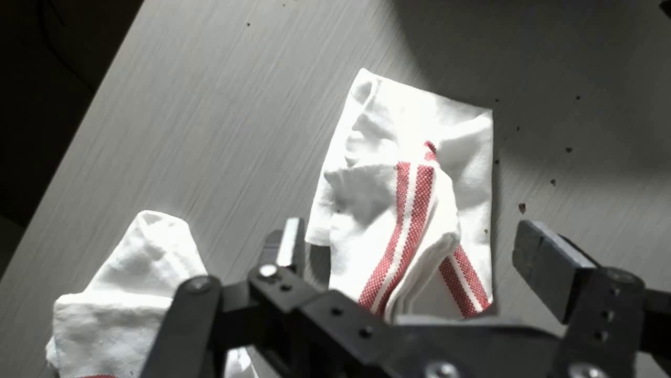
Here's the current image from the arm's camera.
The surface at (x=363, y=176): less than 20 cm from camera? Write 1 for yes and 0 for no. 0
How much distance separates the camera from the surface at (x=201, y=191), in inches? roughly 12.3 in
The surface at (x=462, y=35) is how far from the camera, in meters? roughly 0.303 m
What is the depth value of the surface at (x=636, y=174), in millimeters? roughly 312 mm
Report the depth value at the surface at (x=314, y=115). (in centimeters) roughly 30.8 cm
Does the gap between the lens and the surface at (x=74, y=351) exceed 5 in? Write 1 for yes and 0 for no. 1
